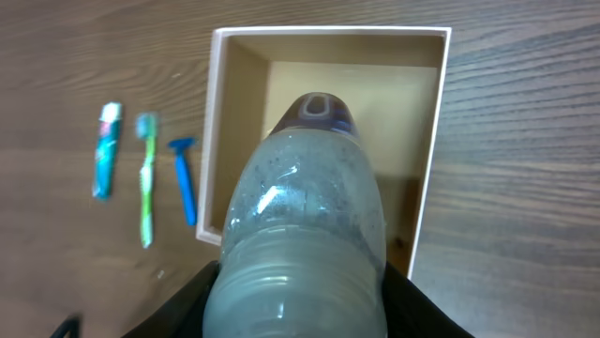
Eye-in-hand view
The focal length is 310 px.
The spot at pixel column 267, row 35 appears at a camera distance of 279 millimetres.
The spot at pixel column 149, row 312 appears at a camera distance of 457 millimetres.
The spot at pixel column 583, row 156 appears at a camera distance of 261 millimetres.
The spot at pixel column 538, row 103 appears at a camera distance of 271 millimetres.
The spot at pixel column 269, row 252 appears at a camera distance of 71 millimetres.
